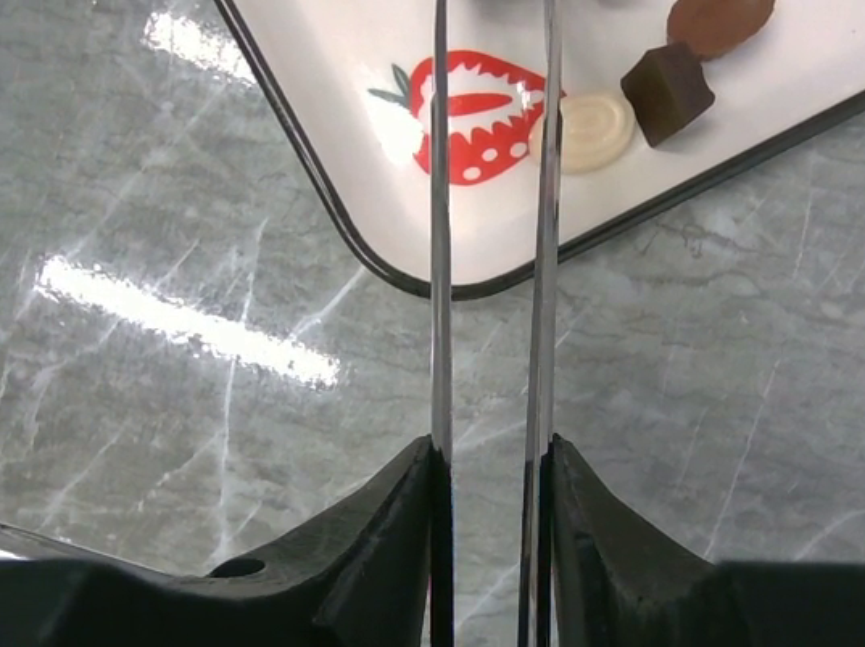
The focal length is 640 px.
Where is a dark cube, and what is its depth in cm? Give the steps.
Location: (669, 94)
Edge pixels: (648, 50), (684, 126)
Size in pixels = √((684 − 648)² + (126 − 50)²) = 84 px
Real size ≈ 2.7 cm
Distance from the camera = focal length × real size ÷ size in pixels = 640 × 2.7 ÷ 84 = 20.6 cm
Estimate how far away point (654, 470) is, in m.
0.261
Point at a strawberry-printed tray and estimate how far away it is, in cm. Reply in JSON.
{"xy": [339, 61], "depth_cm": 22.2}
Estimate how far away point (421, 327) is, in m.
0.244
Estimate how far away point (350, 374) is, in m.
0.246
